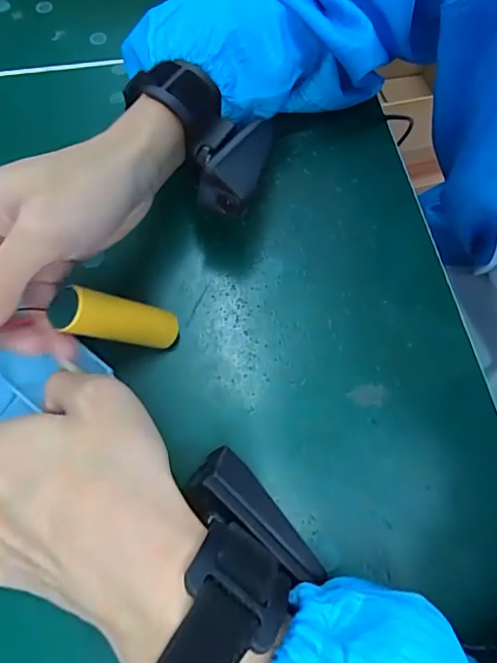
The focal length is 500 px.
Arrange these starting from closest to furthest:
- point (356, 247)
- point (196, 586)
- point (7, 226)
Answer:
1. point (196, 586)
2. point (7, 226)
3. point (356, 247)

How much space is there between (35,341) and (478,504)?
0.238m

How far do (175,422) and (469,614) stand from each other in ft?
0.537

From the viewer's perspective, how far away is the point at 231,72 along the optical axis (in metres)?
0.264

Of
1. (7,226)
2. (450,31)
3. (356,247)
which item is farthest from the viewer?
(356,247)

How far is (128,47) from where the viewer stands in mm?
288

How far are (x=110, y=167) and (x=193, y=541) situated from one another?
0.153 metres

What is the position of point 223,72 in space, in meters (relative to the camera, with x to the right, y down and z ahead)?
(-0.015, -0.148, 0.258)

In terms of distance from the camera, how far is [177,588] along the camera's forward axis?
19.2cm

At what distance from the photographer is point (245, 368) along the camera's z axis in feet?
0.997

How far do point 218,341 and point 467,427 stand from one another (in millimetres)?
148

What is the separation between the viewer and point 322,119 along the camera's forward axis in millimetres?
339

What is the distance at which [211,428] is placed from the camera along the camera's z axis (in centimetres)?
29.6

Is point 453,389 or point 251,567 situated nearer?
point 251,567

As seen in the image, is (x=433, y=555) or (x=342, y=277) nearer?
(x=433, y=555)

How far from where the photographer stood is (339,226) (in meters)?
0.325

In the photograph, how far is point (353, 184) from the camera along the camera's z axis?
1.092ft

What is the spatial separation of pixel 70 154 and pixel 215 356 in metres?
0.141

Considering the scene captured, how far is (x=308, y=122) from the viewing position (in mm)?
337

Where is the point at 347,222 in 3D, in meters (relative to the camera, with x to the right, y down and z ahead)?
(0.066, -0.075, 0.326)

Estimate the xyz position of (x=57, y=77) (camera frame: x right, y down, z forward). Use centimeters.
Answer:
(-14.8, -19.5, 35.0)

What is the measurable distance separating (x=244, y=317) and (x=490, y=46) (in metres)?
0.212
